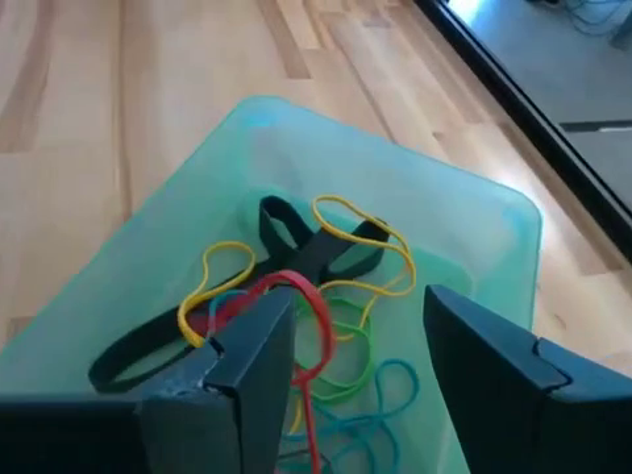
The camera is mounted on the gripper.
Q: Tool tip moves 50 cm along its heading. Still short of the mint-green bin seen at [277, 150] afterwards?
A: No
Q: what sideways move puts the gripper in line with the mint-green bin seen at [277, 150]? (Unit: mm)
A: 46 mm left
